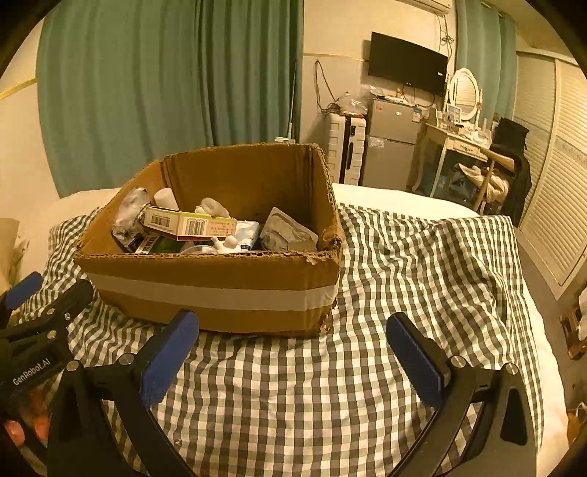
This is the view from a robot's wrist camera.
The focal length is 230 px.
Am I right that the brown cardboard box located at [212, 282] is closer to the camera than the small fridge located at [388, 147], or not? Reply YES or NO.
YES.

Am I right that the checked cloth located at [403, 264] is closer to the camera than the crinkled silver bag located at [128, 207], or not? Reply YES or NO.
NO.

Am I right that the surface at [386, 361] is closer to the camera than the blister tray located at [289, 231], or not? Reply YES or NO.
YES.

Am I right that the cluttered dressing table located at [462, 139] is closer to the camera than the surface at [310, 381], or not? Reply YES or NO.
NO.

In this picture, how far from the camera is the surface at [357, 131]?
About 141.4 centimetres.

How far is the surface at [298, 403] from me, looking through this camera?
About 19.7 centimetres.

